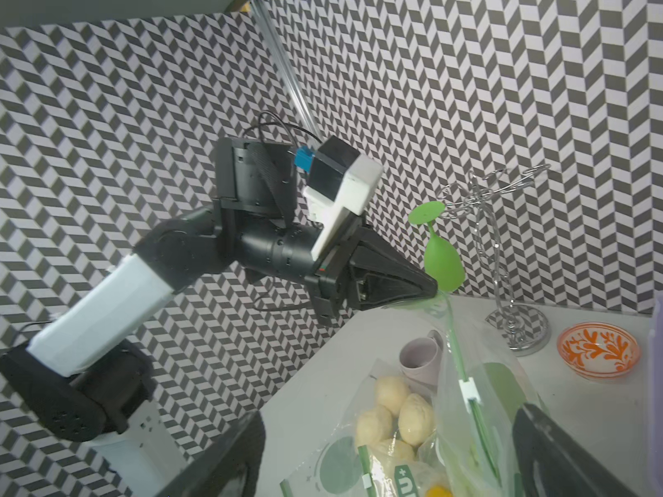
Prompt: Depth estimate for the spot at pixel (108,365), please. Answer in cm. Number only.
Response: 36.1

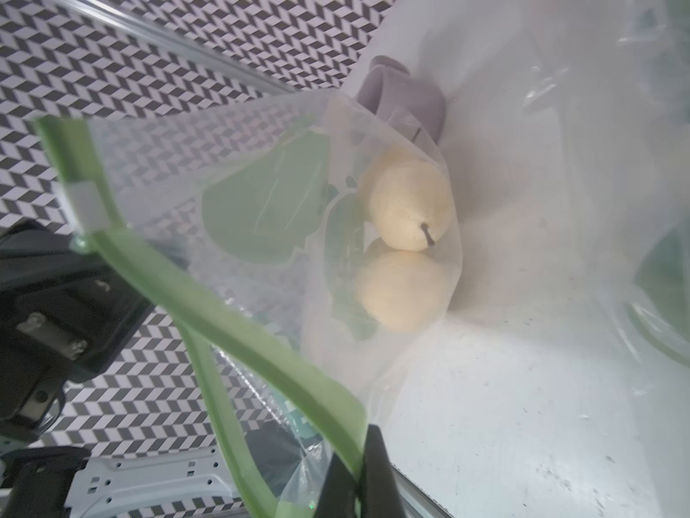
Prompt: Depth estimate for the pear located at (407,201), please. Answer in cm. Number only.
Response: 21.7

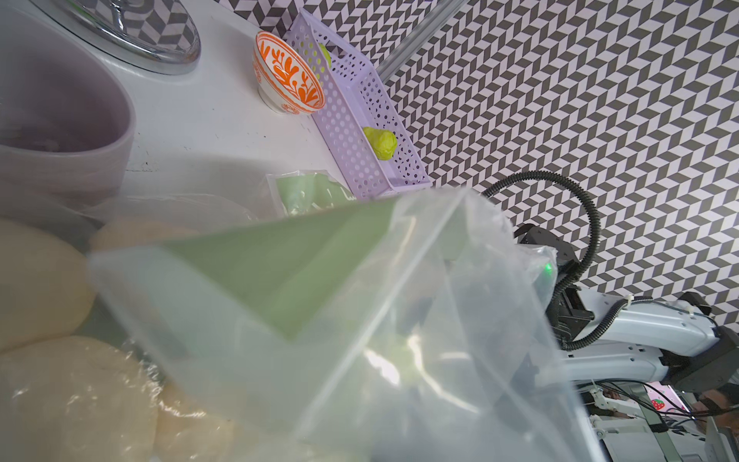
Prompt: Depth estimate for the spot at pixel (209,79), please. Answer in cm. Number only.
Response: 33.6

